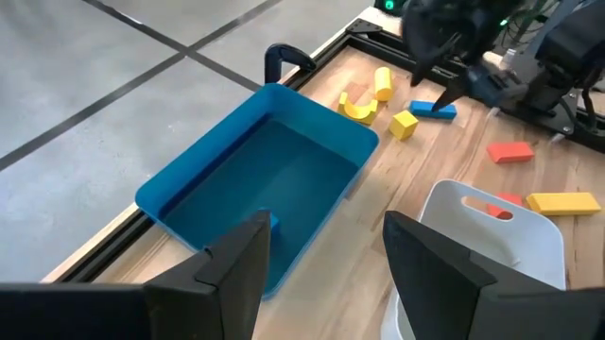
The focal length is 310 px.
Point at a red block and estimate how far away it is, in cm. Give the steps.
Location: (507, 152)
Edge pixels: (489, 154), (531, 150)
Size in the image = sqrt((531 - 489)^2 + (154 - 150)^2) = 42 px
True size ≈ 6.8 cm
Depth = focal length * true size / size in the image = 310 * 6.8 / 42 = 50.2 cm
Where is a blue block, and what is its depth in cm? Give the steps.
Location: (419, 107)
Edge pixels: (409, 107), (455, 112)
Size in the image = sqrt((455 - 409)^2 + (112 - 107)^2) = 46 px
True size ≈ 7.9 cm
Depth = focal length * true size / size in the image = 310 * 7.9 / 46 = 53.2 cm
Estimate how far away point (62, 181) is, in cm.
132.5
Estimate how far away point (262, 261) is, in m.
0.090
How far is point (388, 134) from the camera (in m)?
0.498
